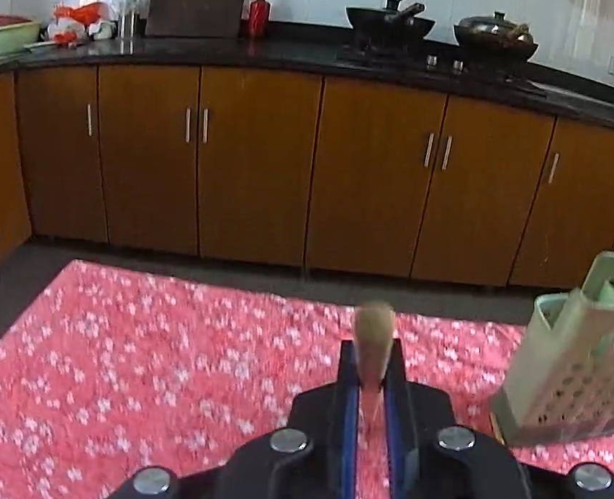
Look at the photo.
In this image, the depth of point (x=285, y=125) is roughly 132 centimeters.
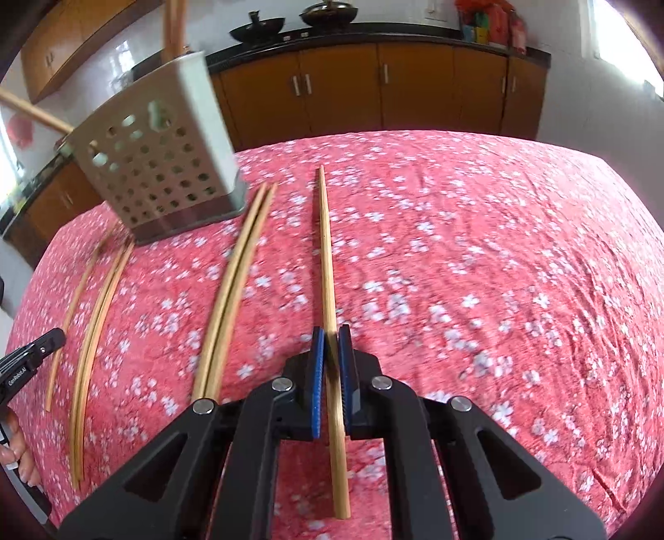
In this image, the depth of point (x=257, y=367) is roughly 13 centimeters.
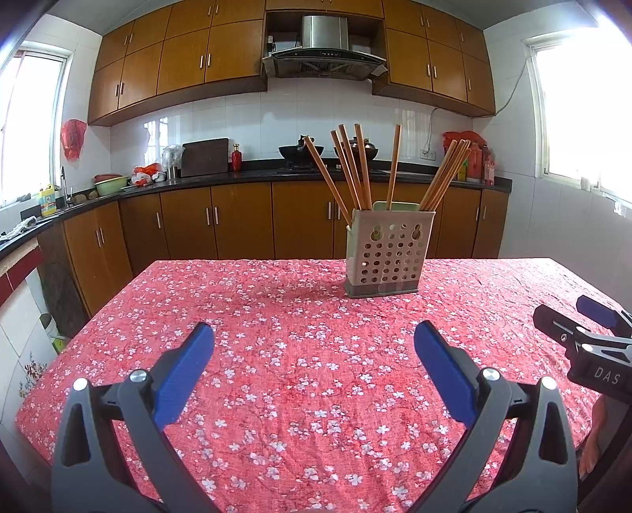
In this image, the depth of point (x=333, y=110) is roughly 174 centimeters.
